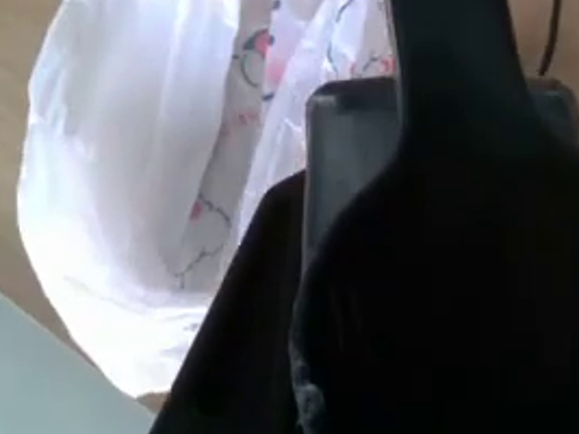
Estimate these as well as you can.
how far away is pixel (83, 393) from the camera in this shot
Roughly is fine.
1.47 metres

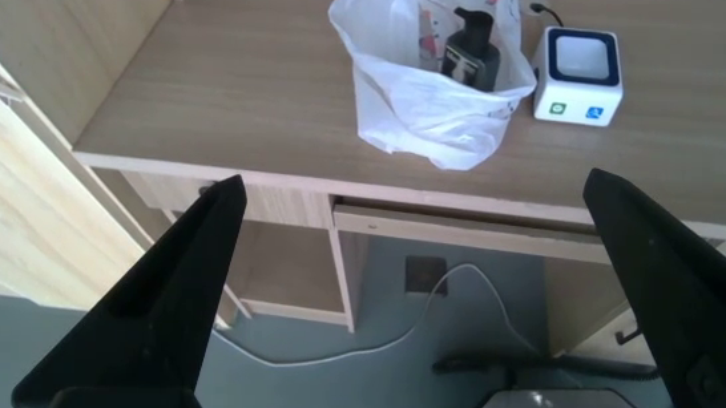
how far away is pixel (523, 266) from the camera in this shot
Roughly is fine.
1.19 metres

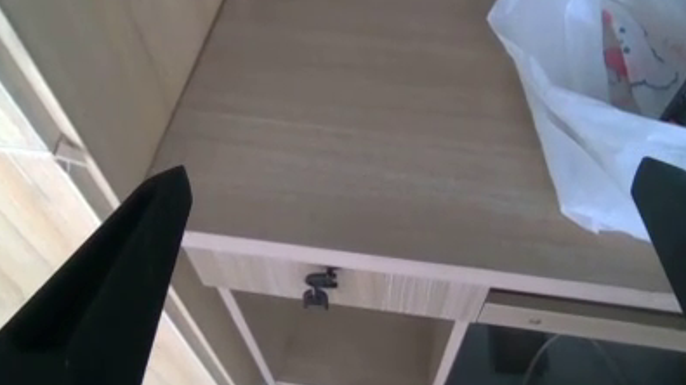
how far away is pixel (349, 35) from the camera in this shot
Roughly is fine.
0.61 metres

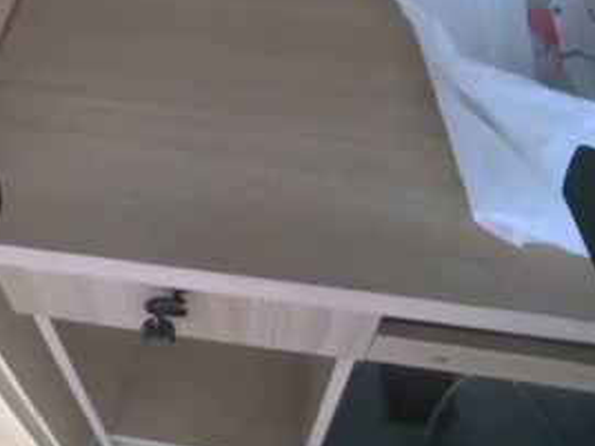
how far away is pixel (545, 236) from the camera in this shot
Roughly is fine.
0.46 metres

